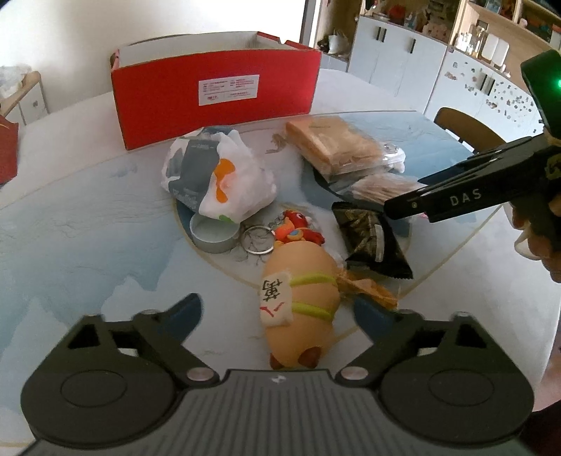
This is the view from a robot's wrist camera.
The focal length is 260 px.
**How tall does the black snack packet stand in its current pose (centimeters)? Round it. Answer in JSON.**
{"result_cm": 3}

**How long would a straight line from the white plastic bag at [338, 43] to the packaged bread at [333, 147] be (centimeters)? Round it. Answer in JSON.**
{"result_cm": 292}

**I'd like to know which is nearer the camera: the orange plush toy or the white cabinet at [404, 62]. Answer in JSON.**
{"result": "orange plush toy"}

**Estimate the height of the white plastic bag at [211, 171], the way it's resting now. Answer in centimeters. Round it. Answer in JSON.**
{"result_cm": 6}

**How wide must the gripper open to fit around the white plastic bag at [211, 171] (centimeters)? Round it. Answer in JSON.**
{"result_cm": 7}

